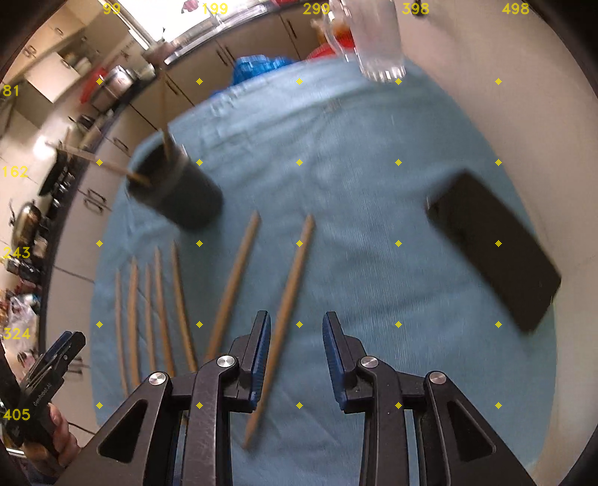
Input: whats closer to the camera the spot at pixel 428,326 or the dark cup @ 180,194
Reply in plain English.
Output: The nearer to the camera, of the spot at pixel 428,326 and the dark cup @ 180,194, is the spot at pixel 428,326.
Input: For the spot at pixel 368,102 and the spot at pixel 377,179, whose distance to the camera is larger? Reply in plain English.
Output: Comparing how far the spot at pixel 368,102 and the spot at pixel 377,179 are from the camera, the farther is the spot at pixel 368,102.
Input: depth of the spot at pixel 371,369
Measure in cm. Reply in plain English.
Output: The z-distance from the camera to the spot at pixel 371,369 is 7.2 centimetres.
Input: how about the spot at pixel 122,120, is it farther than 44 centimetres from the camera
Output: yes
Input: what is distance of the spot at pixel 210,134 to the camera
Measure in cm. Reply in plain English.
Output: Seen from the camera, the spot at pixel 210,134 lies at a depth of 34.5 centimetres.
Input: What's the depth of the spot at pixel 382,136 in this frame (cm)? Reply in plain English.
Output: Along the camera's viewing axis, the spot at pixel 382,136 is 22.7 centimetres out.
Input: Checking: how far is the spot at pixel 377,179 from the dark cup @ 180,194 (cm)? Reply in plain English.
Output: The spot at pixel 377,179 and the dark cup @ 180,194 sit about 20.4 centimetres from each other.
